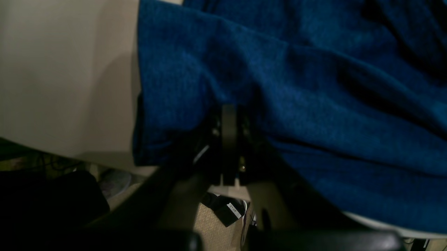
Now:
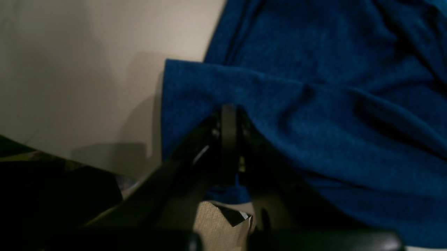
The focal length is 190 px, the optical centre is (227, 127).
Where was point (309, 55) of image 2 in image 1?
[291, 14]
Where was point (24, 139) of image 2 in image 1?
out of view
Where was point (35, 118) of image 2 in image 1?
out of view
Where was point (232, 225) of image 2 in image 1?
[226, 225]
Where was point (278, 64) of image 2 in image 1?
[257, 24]
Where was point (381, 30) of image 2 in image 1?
out of view
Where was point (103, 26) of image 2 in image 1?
out of view
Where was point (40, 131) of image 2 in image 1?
out of view
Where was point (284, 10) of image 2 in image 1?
out of view
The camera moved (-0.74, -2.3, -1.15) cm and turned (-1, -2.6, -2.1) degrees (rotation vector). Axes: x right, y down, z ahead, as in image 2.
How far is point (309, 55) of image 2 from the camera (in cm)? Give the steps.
In image 1: (291, 14)
Lens distortion: small
Corrected for the turn = (291, 14) rotated by (1, 2.6, 2.1) degrees = (306, 10)
Shift in y = 10 − 55 = -45 px
Pixels from centre = 10 − 127 = -117 px
Depth = (focal length × move down − pixels from centre × move ahead) / shift = (190 × (-2.3) − (-117) × (-1.15)) / (-45) = (-437 − 134.55) / (-45) = -571.55 / (-45) = 12.7 cm
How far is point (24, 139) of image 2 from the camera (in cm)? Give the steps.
In image 1: out of view, so can't triangulate
Depth ≈ 12.4 cm
